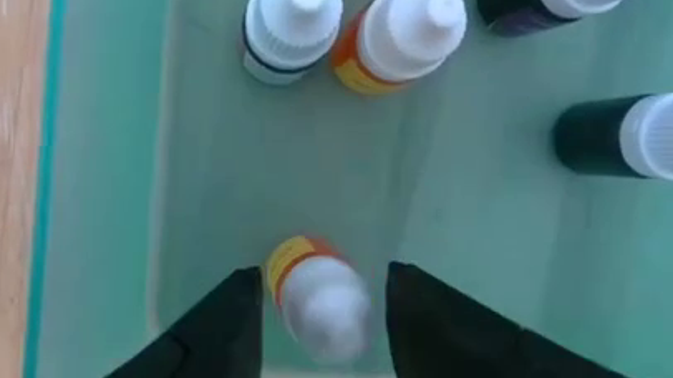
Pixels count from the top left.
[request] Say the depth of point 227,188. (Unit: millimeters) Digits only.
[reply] 129
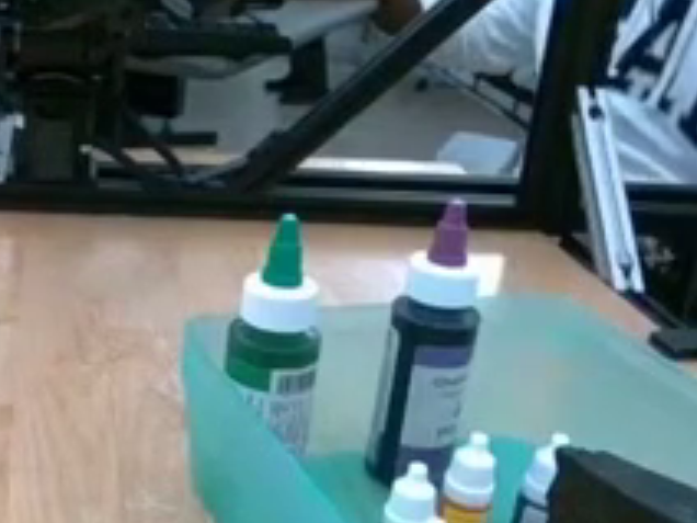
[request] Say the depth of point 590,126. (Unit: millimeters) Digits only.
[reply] 799
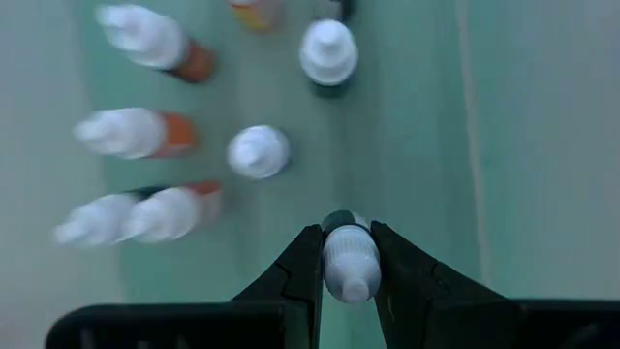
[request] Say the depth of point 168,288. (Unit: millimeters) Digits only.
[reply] 147
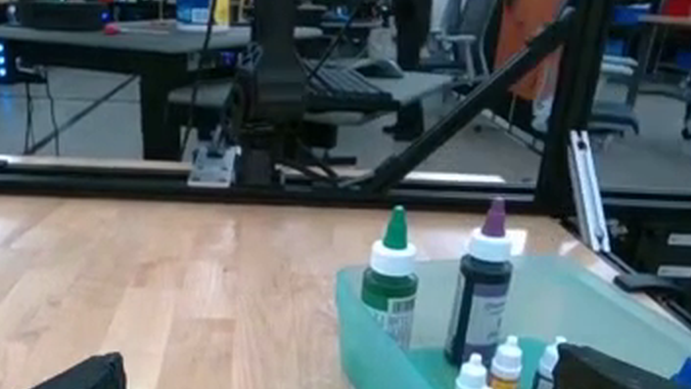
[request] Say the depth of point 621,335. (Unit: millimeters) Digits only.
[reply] 443
